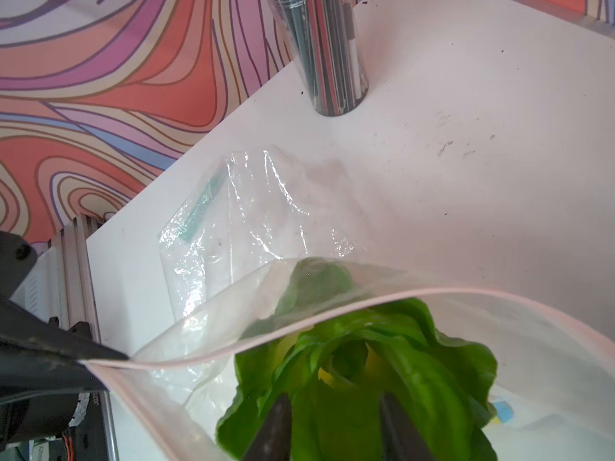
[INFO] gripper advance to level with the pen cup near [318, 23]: 304mm
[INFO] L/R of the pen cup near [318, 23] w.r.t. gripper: left
